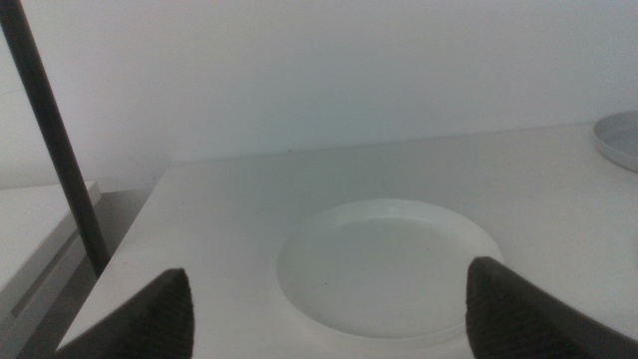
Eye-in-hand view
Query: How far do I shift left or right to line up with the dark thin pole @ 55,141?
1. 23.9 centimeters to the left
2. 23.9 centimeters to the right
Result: 1
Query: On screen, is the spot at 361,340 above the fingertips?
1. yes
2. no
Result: 2
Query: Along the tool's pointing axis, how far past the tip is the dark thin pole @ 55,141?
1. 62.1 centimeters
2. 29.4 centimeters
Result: 2
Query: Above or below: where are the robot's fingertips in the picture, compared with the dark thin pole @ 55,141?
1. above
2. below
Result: 2
